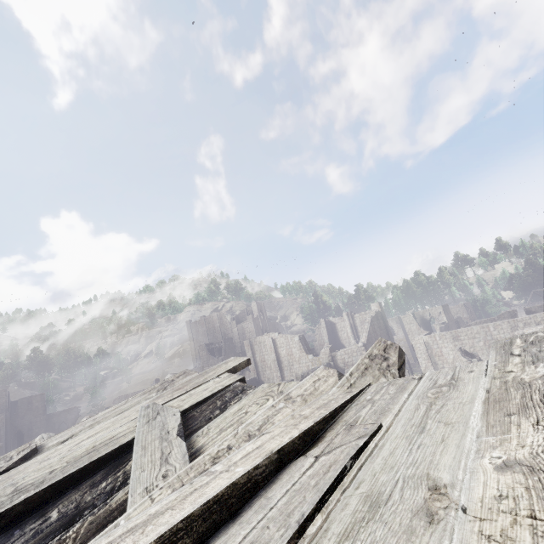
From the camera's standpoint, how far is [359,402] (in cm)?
268

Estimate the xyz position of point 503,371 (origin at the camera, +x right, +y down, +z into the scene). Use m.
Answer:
(1.74, 0.74, 2.04)

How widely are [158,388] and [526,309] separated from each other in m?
42.4

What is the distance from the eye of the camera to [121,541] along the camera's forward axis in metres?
1.44

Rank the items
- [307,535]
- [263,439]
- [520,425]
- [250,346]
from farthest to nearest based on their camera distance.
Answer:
[250,346]
[263,439]
[520,425]
[307,535]

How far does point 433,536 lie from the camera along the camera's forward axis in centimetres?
97

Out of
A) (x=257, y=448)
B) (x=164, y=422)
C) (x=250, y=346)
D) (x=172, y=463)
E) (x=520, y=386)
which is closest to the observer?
(x=520, y=386)

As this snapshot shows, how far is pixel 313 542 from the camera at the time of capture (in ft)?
3.82

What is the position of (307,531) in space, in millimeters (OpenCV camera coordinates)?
(161, 1185, 1241)

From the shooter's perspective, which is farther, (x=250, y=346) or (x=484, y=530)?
(x=250, y=346)

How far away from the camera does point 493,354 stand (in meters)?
2.41

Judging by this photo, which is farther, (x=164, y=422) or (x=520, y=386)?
(x=164, y=422)

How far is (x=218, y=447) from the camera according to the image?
285 cm

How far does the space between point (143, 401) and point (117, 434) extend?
1130mm

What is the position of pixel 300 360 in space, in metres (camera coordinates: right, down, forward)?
(4.08, 12.73, 38.97)

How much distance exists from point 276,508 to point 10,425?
7816 centimetres

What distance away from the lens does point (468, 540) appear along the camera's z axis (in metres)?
0.88

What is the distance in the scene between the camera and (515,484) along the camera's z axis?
101 centimetres

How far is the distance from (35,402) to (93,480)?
247ft

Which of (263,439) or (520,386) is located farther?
(263,439)

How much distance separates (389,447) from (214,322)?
75630 mm

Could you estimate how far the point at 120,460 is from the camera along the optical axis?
10.6 ft

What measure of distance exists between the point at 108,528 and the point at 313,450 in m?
1.73
